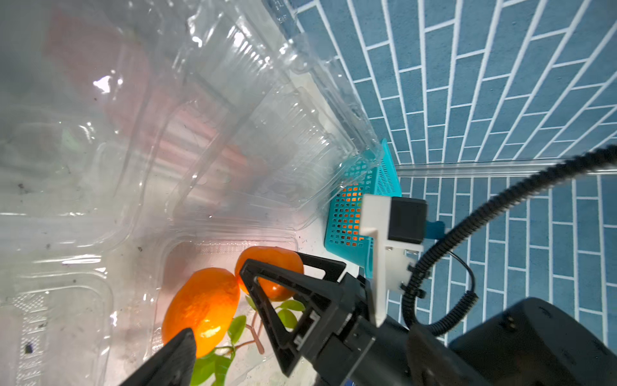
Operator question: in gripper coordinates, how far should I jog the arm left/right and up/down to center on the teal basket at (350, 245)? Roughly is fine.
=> Right by 9 centimetres, down by 17 centimetres
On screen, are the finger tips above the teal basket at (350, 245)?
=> No
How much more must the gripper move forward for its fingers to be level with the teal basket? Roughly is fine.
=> ~28 centimetres
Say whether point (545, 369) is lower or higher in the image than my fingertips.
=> Lower
